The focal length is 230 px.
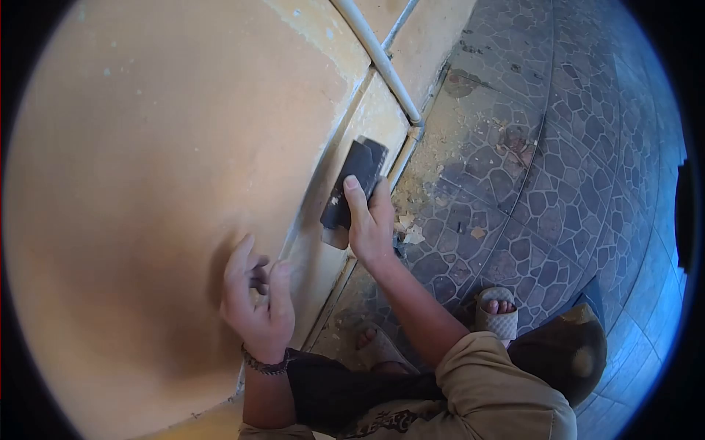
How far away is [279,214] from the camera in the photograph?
289 mm

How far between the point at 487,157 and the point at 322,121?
41.6 cm

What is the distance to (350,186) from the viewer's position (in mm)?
266

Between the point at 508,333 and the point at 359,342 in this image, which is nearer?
the point at 508,333

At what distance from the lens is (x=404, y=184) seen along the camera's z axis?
547mm

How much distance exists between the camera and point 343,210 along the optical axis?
0.290m

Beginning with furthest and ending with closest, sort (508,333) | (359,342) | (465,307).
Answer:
1. (359,342)
2. (465,307)
3. (508,333)

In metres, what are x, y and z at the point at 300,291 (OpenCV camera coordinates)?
(-0.099, 0.156, 0.448)

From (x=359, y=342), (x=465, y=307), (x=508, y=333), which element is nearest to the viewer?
(x=508, y=333)

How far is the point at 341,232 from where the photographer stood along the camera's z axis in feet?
0.975

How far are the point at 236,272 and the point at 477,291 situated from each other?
20.55 inches

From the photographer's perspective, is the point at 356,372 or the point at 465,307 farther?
the point at 465,307

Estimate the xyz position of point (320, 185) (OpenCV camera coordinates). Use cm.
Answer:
(-4.1, -4.6, 33.5)

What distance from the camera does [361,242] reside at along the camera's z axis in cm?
26.4

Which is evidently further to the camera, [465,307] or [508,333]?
[465,307]

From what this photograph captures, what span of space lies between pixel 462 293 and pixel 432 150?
0.363 m

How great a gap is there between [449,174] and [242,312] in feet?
1.664

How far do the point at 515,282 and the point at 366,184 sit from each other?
0.455 meters

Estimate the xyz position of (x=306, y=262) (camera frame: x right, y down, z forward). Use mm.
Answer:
(-79, 88, 415)

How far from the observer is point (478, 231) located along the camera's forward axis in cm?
46.6

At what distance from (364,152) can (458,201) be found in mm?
334

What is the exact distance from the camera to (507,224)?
435 millimetres

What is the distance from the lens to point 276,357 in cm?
20.8
